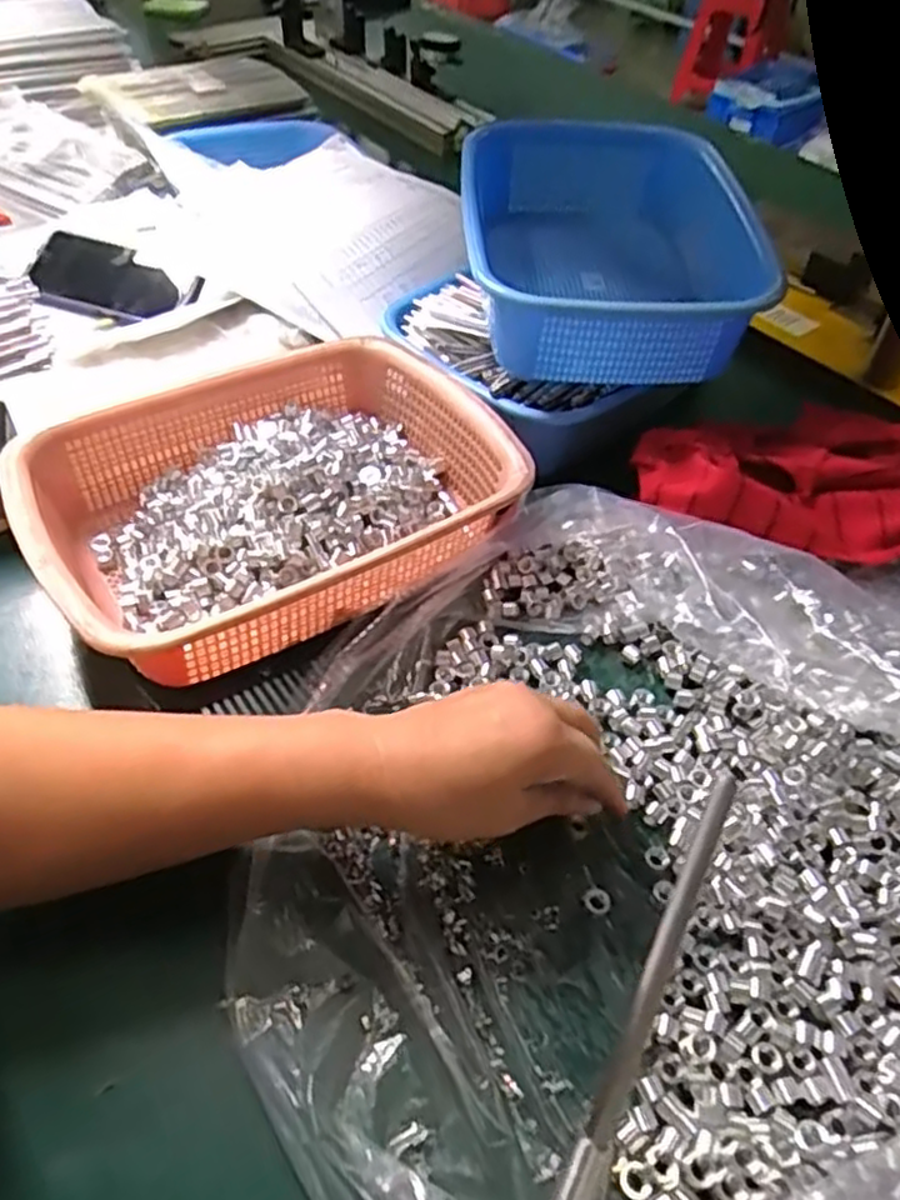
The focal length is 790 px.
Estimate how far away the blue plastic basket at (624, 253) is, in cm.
59.8
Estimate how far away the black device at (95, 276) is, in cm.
72.3
